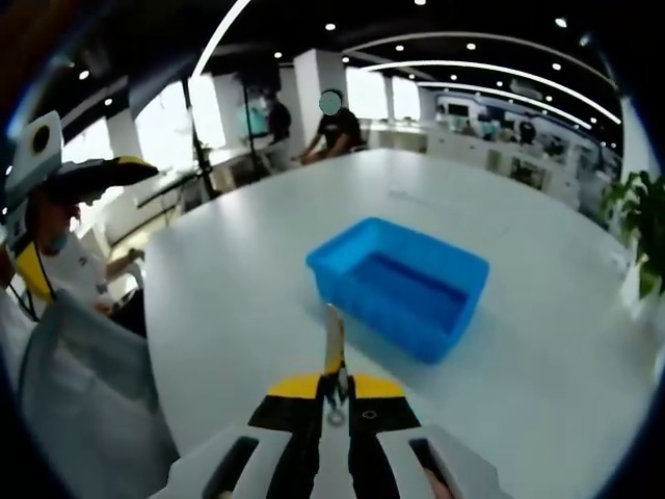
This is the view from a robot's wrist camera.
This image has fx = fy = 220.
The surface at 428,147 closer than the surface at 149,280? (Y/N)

N

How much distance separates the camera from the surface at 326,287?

~0.235 meters

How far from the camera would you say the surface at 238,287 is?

~0.283 meters

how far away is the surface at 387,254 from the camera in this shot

~0.293 meters

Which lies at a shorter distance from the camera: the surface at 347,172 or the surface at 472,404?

the surface at 472,404

